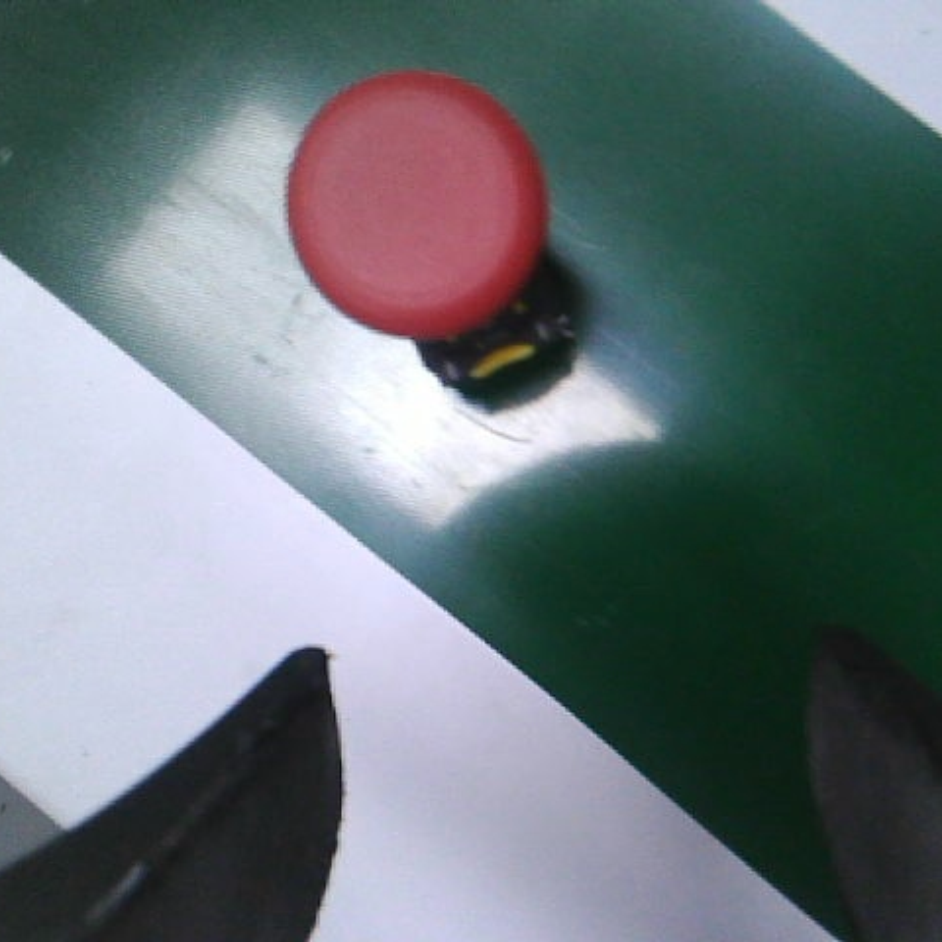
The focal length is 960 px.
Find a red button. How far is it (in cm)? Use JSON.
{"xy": [417, 185], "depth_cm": 11.7}
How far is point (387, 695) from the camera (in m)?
0.281
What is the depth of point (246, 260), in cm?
21.3
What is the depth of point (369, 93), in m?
0.117
